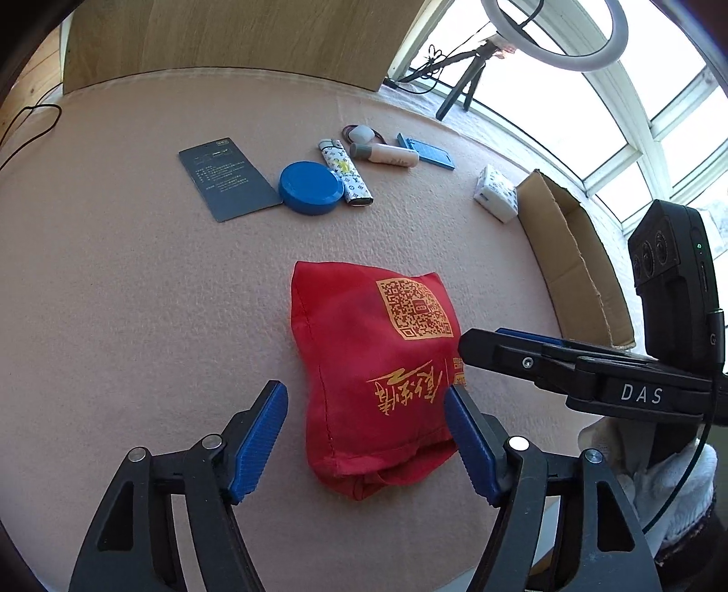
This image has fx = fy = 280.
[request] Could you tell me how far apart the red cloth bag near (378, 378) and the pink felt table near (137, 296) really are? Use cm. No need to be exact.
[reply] 14 centimetres
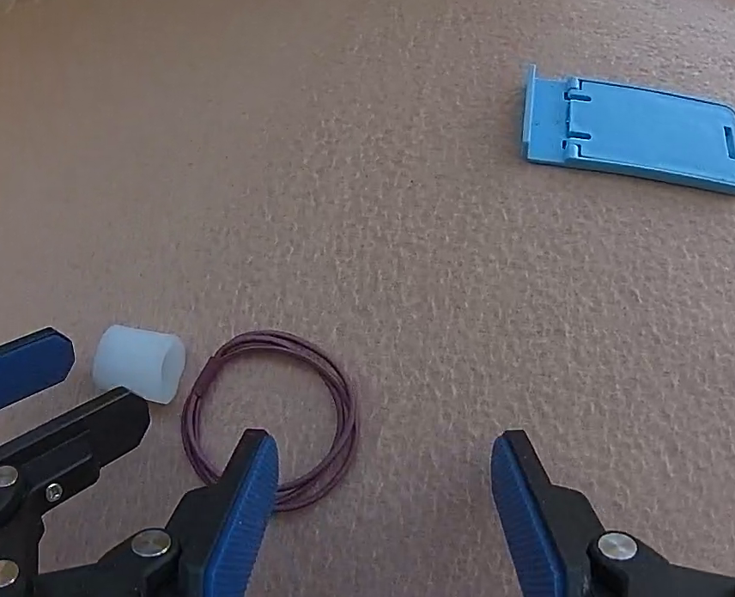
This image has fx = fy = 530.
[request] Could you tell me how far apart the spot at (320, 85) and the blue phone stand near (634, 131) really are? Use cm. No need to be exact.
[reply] 11 centimetres
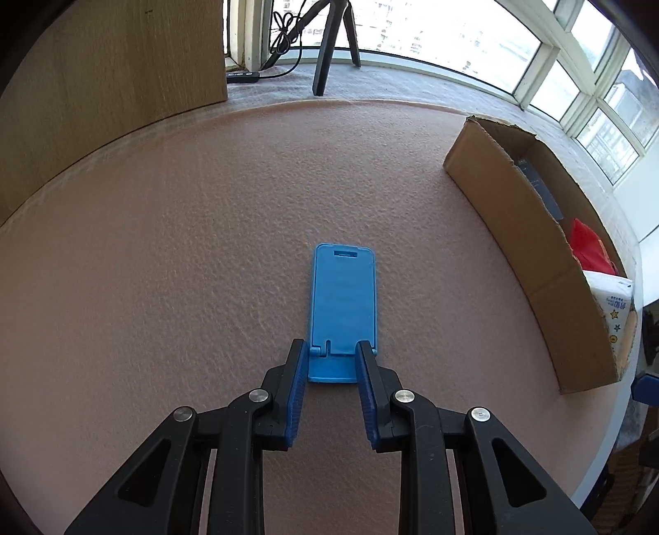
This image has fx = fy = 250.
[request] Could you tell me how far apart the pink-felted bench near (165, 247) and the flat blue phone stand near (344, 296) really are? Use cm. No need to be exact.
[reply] 12 centimetres
